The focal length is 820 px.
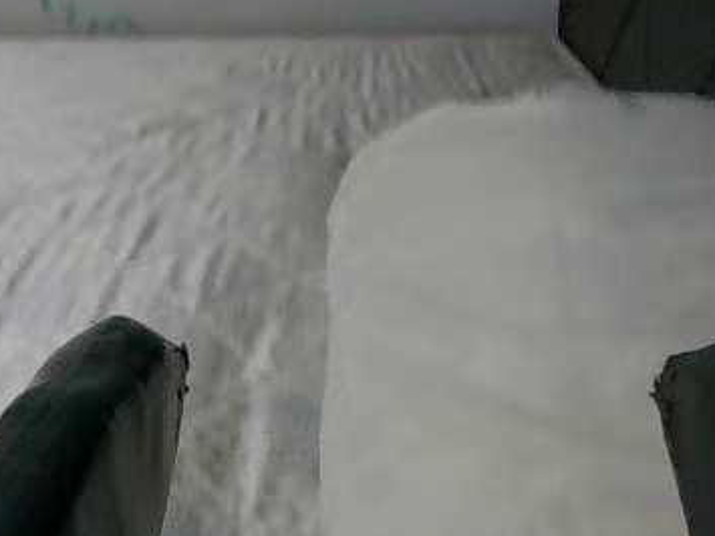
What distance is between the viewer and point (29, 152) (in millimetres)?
897

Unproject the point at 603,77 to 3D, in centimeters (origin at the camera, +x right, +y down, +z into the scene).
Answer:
(30.4, -23.3, 103.9)

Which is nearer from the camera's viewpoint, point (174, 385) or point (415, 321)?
point (174, 385)

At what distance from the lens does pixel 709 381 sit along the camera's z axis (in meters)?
0.092

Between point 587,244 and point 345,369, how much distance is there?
0.119m

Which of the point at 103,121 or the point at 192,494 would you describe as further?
the point at 103,121

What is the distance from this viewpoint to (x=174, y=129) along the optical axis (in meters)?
0.958

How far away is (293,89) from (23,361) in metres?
0.625

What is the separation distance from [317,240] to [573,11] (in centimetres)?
67.5

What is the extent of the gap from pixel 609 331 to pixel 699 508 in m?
0.197

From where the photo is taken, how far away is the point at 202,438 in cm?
48.0

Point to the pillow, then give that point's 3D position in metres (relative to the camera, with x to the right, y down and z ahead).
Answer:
[581, 456], at (0.067, 0.057, 0.244)

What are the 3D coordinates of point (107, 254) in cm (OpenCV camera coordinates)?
(-20.7, -1.0, 68.7)

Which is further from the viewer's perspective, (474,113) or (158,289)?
(158,289)

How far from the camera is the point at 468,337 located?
311mm

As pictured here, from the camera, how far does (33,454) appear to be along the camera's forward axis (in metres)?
0.067

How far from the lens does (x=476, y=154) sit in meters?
0.476

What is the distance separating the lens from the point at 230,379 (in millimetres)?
533
